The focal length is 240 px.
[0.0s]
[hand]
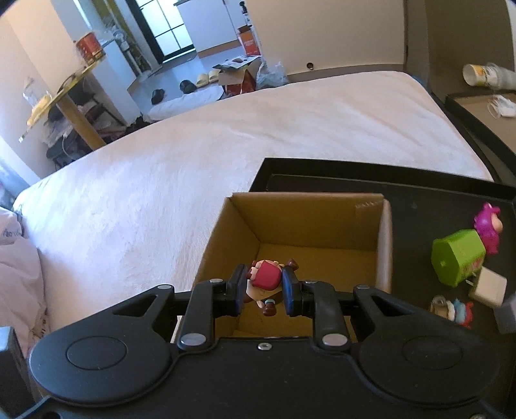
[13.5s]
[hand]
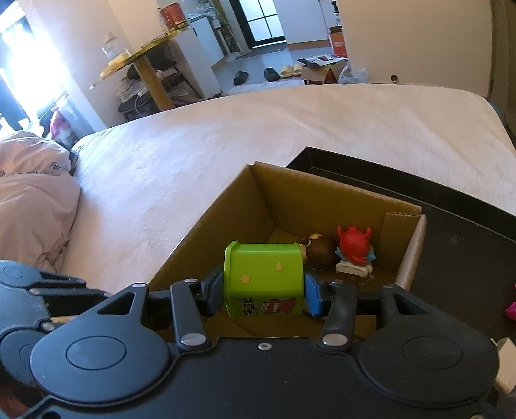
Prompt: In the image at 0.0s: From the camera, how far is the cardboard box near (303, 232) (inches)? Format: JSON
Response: {"estimate_in": 9.0}

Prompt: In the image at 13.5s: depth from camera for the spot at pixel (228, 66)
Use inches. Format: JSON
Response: {"estimate_in": 86.5}

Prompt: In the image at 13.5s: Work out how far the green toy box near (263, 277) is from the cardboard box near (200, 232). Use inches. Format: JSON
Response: {"estimate_in": 2.9}

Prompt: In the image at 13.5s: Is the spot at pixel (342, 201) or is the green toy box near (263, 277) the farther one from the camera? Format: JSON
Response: {"estimate": "spot at pixel (342, 201)"}

